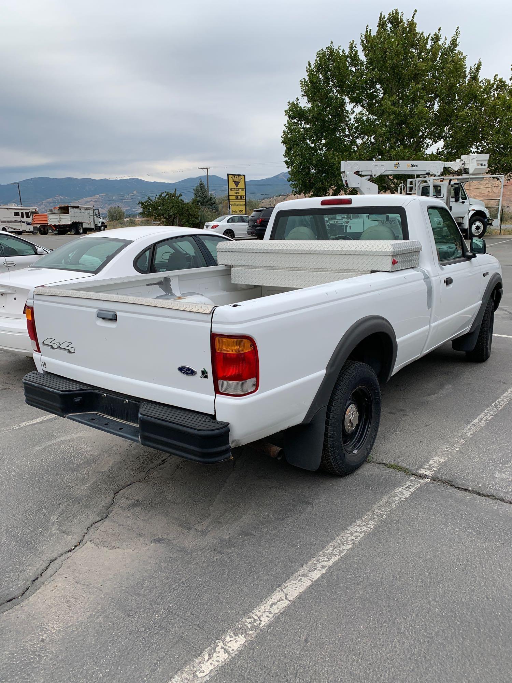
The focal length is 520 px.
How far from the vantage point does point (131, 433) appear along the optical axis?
302 centimetres

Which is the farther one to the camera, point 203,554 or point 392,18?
point 392,18

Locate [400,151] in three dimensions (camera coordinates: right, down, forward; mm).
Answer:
(7439, -9758, 26609)

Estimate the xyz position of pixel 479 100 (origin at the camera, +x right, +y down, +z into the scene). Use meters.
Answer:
(11.62, -12.56, 26.94)

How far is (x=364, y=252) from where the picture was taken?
3.97 m

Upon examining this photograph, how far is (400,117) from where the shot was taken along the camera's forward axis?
27.2 m

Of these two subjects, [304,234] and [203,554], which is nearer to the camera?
[203,554]

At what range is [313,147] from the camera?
29.0 meters

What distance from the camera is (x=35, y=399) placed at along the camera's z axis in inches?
136

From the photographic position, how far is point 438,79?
28047 millimetres

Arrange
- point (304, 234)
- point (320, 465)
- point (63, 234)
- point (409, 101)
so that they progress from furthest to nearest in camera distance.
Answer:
point (63, 234) → point (409, 101) → point (304, 234) → point (320, 465)

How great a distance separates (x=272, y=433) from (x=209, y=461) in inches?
17.2

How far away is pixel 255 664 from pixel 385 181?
28.7 meters

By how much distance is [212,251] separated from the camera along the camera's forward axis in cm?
673

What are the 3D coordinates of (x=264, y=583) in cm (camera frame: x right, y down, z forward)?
(4, 121, 259)

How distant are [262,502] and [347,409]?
2.78 feet

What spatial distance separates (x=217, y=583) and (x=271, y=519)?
630mm

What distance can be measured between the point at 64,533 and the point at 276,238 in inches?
138

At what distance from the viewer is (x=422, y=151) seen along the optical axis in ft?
92.6

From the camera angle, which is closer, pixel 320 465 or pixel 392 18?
pixel 320 465

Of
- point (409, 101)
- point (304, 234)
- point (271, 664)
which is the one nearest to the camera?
point (271, 664)

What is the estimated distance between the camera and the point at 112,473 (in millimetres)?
3832

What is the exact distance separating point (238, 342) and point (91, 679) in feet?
5.04
